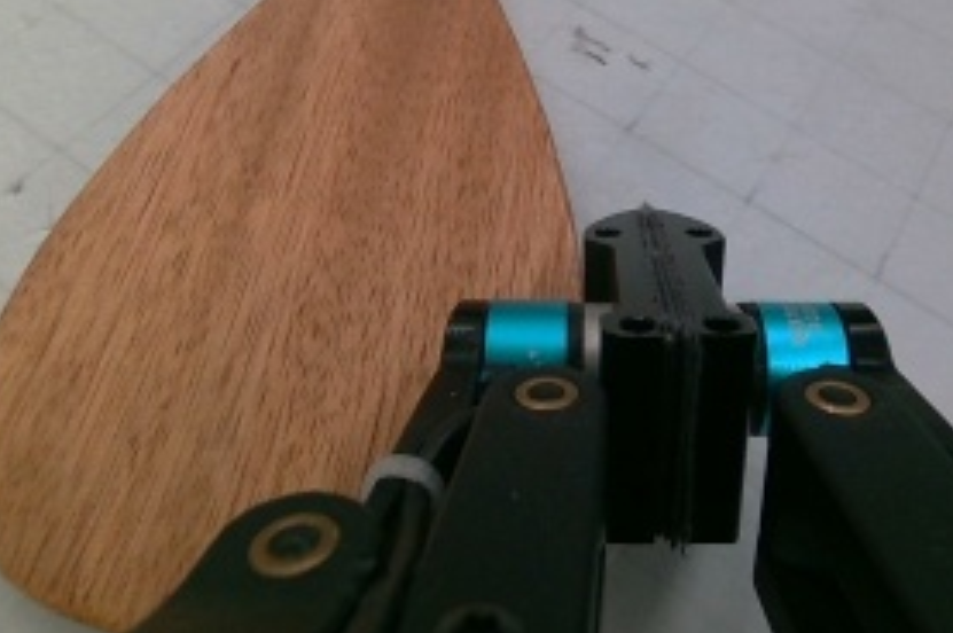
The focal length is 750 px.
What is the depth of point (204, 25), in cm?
13.0
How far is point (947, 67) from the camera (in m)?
0.146
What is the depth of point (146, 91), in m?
0.123
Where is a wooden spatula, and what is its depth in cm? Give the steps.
Pixel: (328, 194)
Edge pixels: (35, 595), (508, 27)
Size in the image = √((508 - 35)² + (595 - 27)²) = 739 px
Actual size ≈ 10.5 cm
Distance from the camera = focal length × actual size / size in the image = 750 × 10.5 / 739 = 10.7 cm
